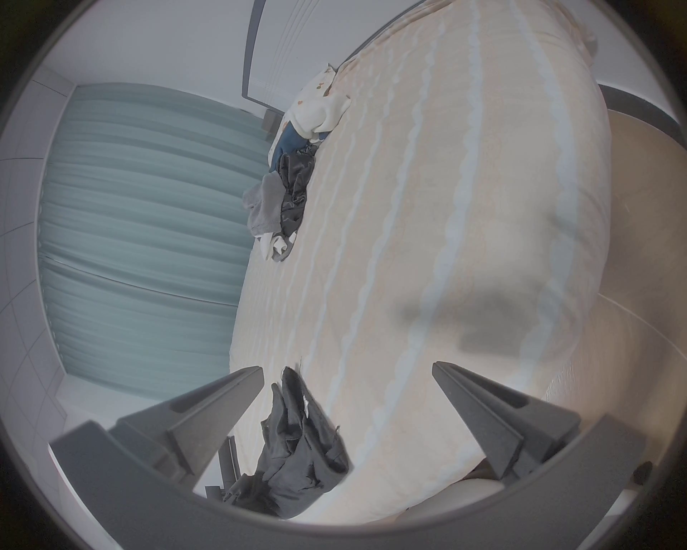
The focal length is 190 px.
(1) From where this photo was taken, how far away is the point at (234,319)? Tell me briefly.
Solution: Estimated at 1.690 m.
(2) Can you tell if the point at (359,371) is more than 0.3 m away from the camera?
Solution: No.
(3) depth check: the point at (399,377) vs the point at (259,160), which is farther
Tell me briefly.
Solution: I think the point at (259,160).
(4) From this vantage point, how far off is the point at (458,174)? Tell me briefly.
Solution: Its depth is about 0.126 m.
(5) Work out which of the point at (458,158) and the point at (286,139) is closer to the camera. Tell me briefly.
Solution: The point at (458,158), by the look of it.
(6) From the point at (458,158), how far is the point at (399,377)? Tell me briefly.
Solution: I get 0.190 m.
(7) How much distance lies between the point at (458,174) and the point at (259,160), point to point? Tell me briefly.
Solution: Somewhere around 1.681 m.
